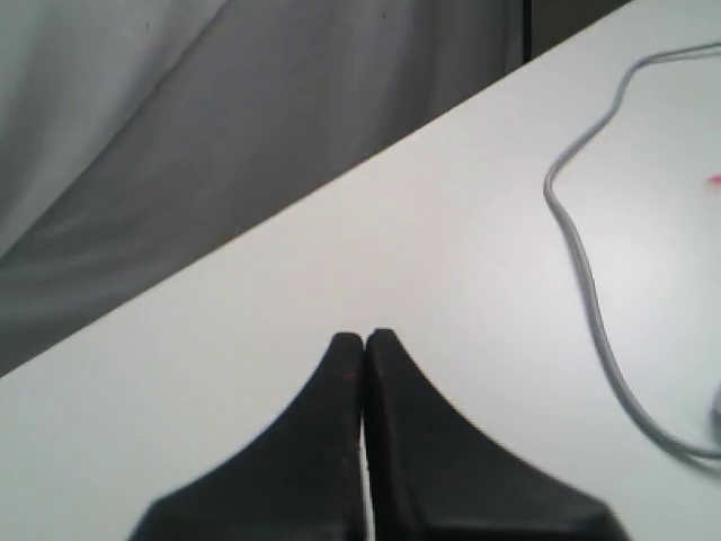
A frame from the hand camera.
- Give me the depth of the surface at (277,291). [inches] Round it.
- about 21 inches
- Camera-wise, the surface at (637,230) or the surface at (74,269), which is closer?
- the surface at (637,230)
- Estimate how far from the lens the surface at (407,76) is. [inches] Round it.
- about 56 inches
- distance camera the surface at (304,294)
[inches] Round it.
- about 20 inches
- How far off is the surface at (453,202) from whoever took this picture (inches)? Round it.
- about 22 inches
